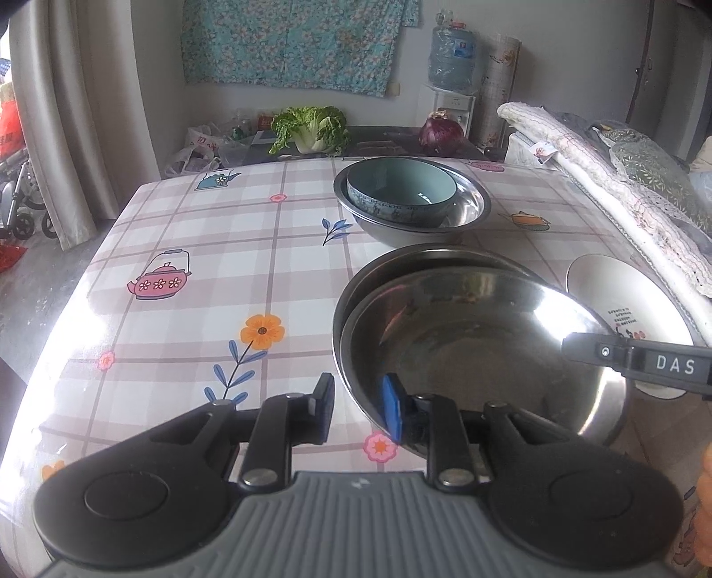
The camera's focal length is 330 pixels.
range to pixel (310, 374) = 23.2 centimetres.
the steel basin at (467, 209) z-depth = 33.9 centimetres.
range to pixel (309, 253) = 32.5 centimetres.
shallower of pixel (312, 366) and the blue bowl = Pixel (312, 366).
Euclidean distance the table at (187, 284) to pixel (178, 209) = 16.2 centimetres.
